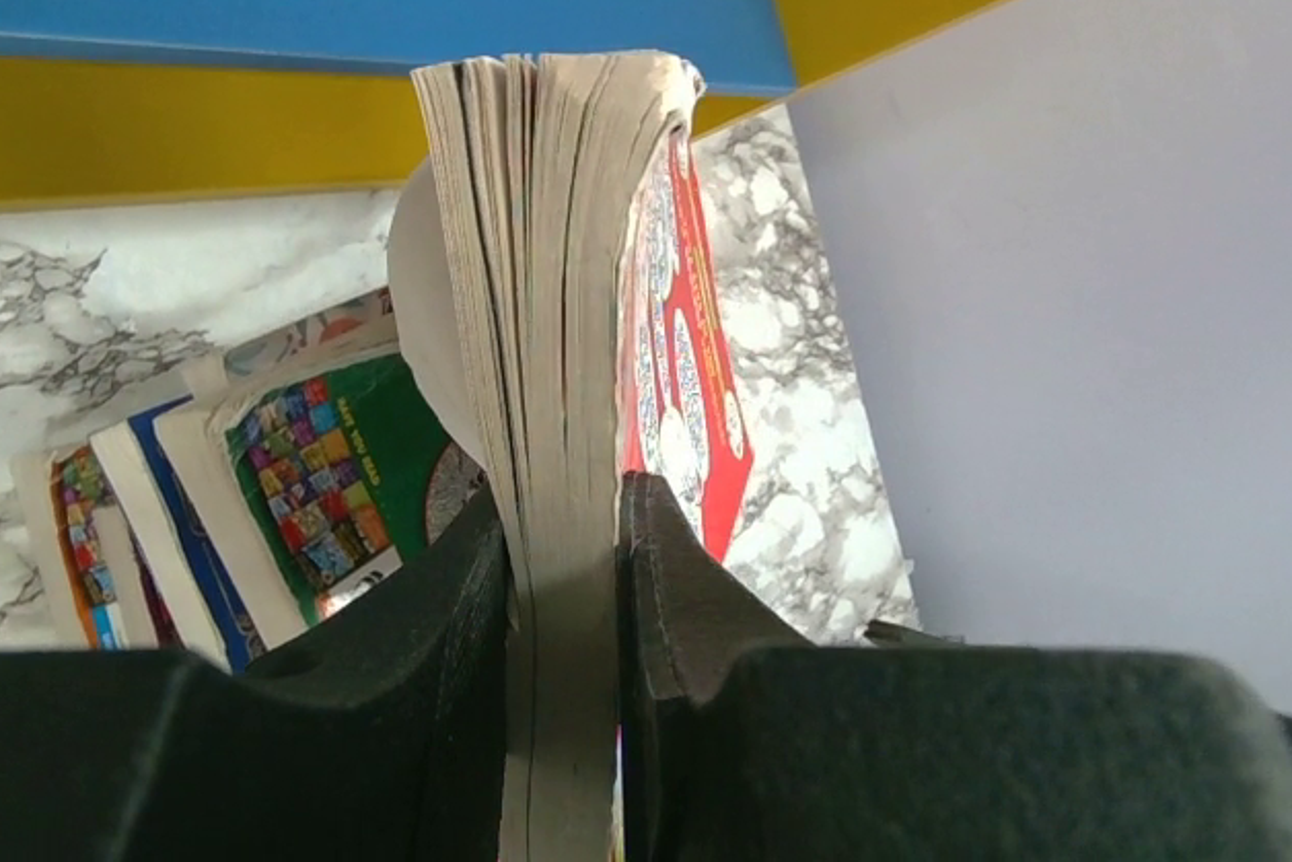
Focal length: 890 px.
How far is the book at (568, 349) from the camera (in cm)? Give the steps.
True span ≈ 8.3 cm
Edge pixels: (528, 57), (617, 697)
Apparent span = √((617 - 528)² + (697 - 57)²) = 646 px
Depth = focal length × true span / apparent span = 890 × 8.3 / 646 = 11.4 cm
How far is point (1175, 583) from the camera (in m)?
0.694
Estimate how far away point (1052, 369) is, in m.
0.720
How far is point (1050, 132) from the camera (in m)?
0.689
